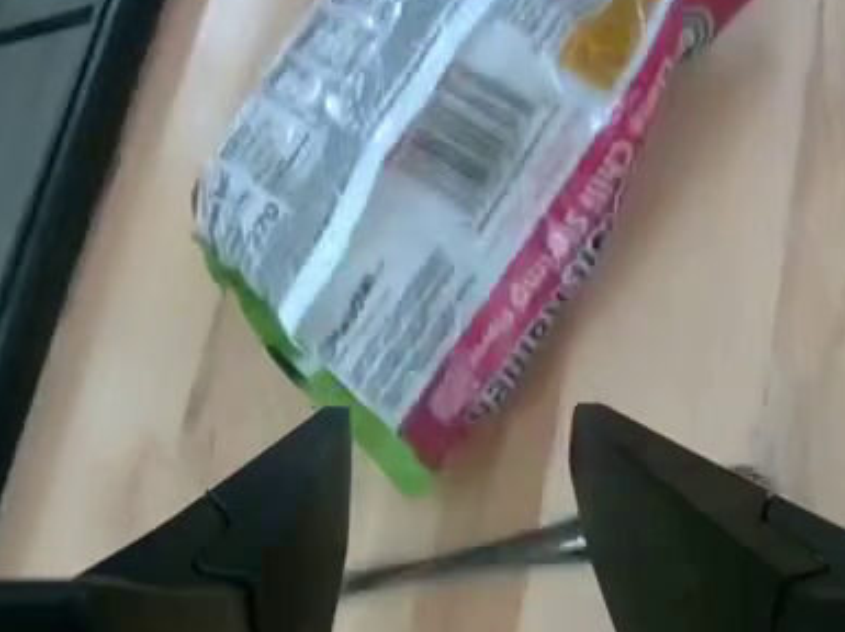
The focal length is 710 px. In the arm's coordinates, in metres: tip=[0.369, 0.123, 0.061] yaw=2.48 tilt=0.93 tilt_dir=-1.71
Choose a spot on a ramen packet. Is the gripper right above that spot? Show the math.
Ramen packet: at (409, 192)
Where the gripper would land: (616, 500)
Error right in the picture ≈ -0.026 m
Error up in the picture ≈ 0.067 m
Picture right, in the arm's axes = (cos(yaw), sin(yaw)) = (cos(2.48), sin(2.48)) = (-0.789, 0.614)
Picture up, in the arm's axes = (-sin(yaw), cos(yaw)) = (-0.614, -0.789)
Move = error right × picture right + error up × picture up = -0.026 × (-0.789, 0.614) + 0.067 × (-0.614, -0.789) = (-0.021, -0.069) m
Target = tip + move = (0.369, 0.123) + (-0.021, -0.069) = (0.348, 0.054) m
Length of the move = √((-0.021)² + (-0.069)²) = 0.072 m
Lined up (within 0.02 m)? 0.072 ≥ 0.02, so no
